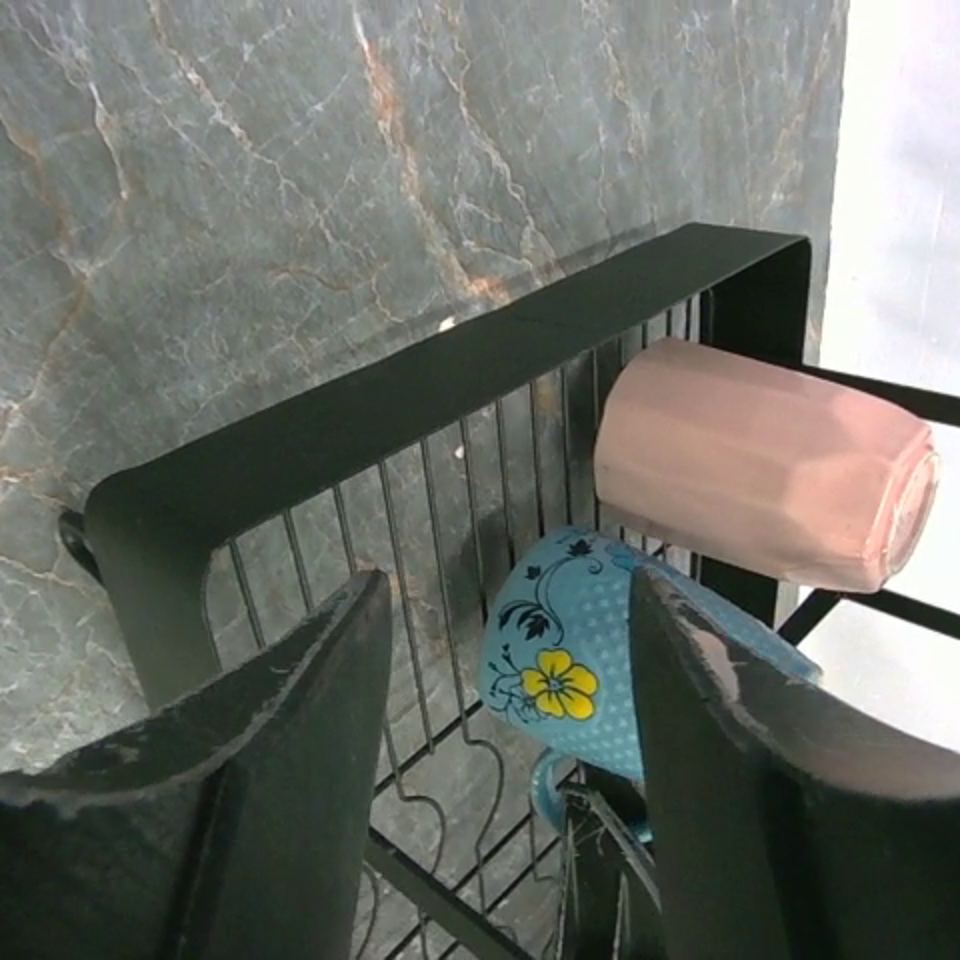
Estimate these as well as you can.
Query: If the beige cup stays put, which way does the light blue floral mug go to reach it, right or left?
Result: right
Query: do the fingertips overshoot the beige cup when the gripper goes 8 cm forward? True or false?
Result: False.
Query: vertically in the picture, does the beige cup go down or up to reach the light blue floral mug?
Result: down
